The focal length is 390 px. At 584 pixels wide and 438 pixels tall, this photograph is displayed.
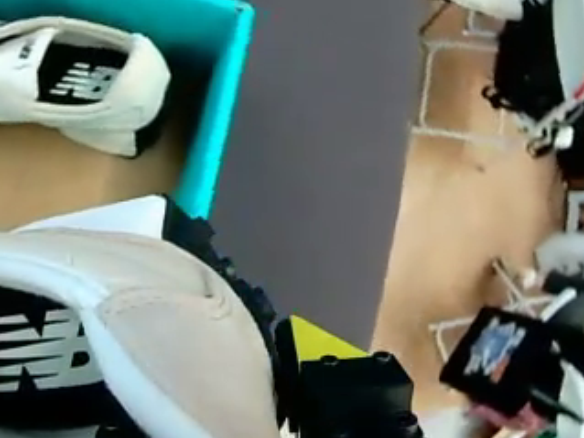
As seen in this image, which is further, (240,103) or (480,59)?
(480,59)

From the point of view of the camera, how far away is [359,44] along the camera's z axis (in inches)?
16.09

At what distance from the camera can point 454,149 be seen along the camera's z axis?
1.43 m

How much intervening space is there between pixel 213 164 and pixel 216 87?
0.07 m

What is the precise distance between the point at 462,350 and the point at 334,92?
3.724 ft

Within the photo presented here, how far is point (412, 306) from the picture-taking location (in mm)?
1383

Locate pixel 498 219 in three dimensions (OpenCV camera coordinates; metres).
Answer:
(0.913, 0.024, 1.539)

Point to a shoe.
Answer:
[24, 354]

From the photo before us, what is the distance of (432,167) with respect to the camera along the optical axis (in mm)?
1388

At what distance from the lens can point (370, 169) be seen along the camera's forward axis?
41.9 cm

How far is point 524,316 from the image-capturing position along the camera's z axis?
3.546 feet

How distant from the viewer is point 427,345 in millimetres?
1421

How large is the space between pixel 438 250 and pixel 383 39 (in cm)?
114.1

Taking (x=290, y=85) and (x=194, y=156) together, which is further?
(x=290, y=85)

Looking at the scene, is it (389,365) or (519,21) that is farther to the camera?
(519,21)

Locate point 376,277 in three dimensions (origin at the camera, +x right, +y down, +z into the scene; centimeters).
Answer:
(9.5, 6.7, 42.9)

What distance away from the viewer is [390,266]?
4.393 ft
